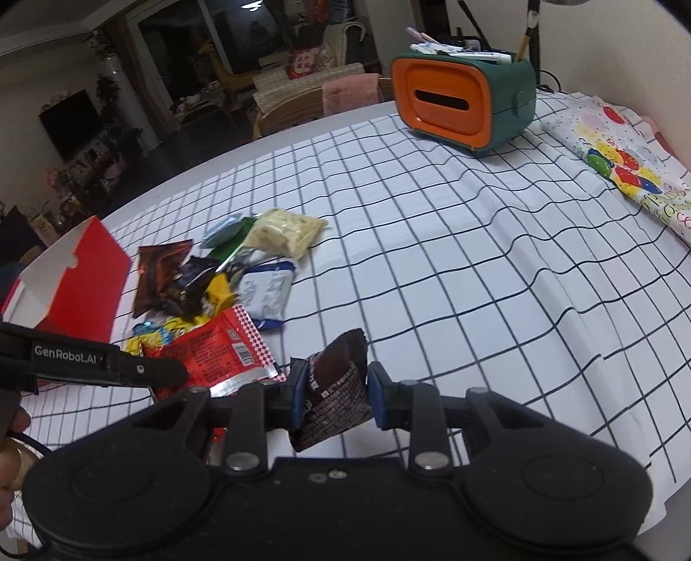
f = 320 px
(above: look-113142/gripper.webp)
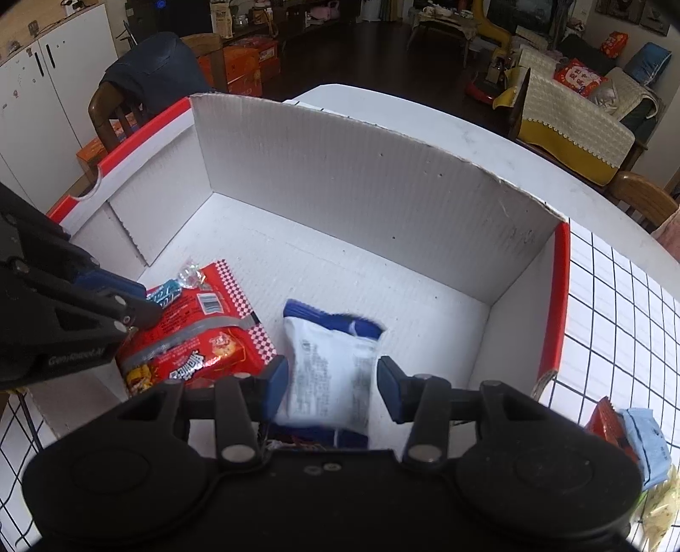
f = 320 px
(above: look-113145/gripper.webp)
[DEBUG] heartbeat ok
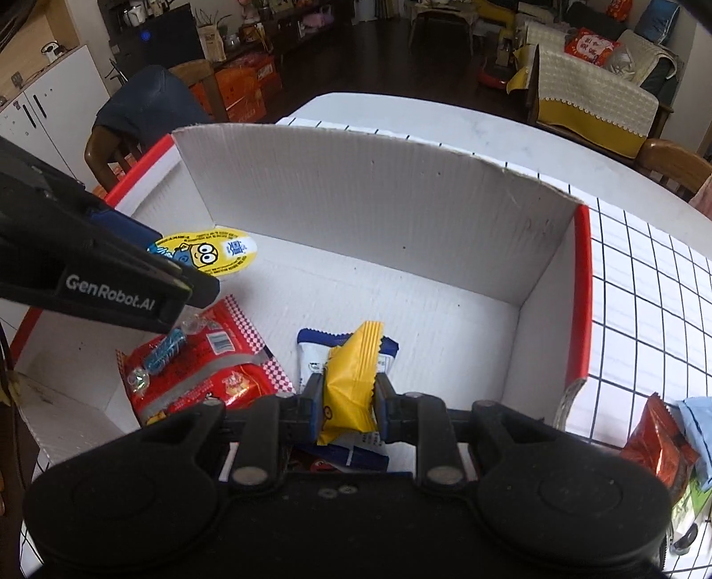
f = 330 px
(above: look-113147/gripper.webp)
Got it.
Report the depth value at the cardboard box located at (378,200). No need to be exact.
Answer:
Depth: 19 cm.
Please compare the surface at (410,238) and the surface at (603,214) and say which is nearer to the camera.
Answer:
The surface at (410,238).
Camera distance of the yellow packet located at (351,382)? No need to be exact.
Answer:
Around 13 cm.
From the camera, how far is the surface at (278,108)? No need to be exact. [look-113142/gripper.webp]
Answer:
Maybe 71 cm.
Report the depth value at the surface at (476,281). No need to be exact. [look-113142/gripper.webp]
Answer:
Somewhere near 27 cm.
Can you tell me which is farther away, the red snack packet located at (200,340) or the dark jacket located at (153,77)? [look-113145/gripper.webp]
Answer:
The dark jacket is further.
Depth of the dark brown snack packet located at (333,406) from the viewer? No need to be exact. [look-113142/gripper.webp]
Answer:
Estimated at 13 cm.
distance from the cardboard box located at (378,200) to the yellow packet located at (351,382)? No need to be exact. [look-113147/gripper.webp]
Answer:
Around 11 cm.
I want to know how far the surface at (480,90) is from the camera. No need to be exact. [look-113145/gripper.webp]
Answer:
Looks like 178 cm.
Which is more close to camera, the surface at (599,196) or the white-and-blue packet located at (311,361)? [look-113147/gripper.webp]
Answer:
The white-and-blue packet located at (311,361) is closer.
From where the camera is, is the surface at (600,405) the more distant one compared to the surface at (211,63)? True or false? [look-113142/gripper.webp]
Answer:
False
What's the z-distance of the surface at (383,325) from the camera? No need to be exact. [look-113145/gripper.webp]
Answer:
I'd estimate 22 cm.
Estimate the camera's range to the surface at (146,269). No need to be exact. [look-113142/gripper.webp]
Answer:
Estimated at 33 cm.
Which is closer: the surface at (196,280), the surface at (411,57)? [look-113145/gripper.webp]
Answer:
It's the surface at (196,280).
